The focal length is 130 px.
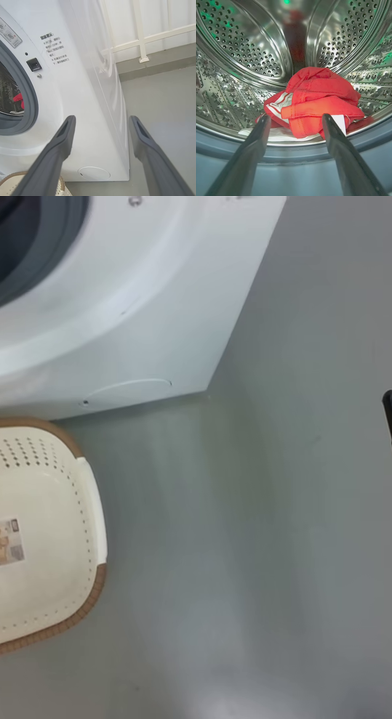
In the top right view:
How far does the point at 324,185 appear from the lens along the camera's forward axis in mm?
153

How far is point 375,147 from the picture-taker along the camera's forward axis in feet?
0.507

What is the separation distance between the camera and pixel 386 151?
0.466ft

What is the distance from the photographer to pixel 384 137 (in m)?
0.153
